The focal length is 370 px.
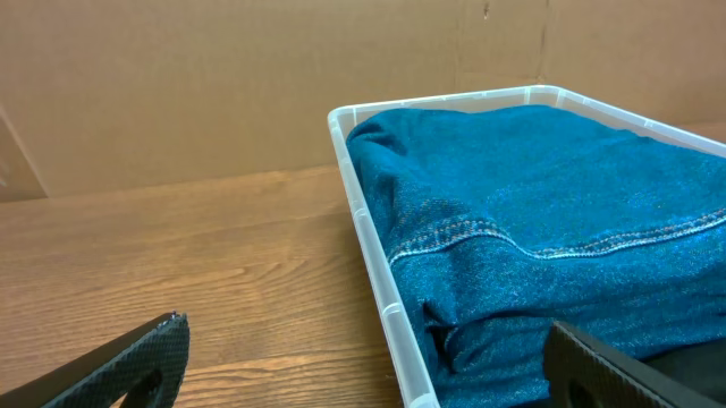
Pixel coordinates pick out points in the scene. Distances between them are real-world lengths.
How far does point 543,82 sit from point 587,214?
0.480 meters

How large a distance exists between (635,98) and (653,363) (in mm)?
651

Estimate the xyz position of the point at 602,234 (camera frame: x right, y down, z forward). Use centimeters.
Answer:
(12.9, 1.6, 19.8)

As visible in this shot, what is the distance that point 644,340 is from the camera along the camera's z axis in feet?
0.577

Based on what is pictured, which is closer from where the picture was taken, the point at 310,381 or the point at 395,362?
the point at 395,362

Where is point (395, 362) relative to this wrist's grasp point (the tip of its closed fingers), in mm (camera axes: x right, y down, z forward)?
(12, 23, 38)

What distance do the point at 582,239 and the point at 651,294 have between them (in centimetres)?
4.0

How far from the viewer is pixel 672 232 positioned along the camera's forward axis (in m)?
0.194

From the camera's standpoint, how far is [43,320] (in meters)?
0.347

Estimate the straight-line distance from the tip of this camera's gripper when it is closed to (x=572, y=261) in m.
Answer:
0.123

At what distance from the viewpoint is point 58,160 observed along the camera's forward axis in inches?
22.15

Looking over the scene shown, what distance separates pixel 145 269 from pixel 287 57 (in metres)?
0.344

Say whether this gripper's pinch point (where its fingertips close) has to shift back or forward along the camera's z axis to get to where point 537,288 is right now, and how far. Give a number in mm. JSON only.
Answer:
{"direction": "forward", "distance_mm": 57}

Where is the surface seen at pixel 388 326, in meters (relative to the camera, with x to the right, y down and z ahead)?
(0.009, 0.048, 0.146)

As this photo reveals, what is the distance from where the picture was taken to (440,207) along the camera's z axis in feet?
0.626

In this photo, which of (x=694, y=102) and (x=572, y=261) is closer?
(x=572, y=261)

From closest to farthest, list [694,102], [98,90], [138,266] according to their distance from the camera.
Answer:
[138,266]
[98,90]
[694,102]

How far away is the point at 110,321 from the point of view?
1.114 ft

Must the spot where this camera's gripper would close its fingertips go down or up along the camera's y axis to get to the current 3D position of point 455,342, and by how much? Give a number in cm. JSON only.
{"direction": "down", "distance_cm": 3.0}

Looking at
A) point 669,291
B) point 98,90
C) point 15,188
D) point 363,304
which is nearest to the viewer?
point 669,291

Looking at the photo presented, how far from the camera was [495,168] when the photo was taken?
0.296 m

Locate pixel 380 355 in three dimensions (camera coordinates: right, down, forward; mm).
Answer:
(12, 118, 289)

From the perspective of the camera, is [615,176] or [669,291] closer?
[669,291]

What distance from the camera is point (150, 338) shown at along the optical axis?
8.0cm

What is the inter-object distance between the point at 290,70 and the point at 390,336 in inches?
19.41

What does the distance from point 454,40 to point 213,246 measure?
1.497 feet

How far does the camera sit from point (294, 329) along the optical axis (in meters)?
0.318
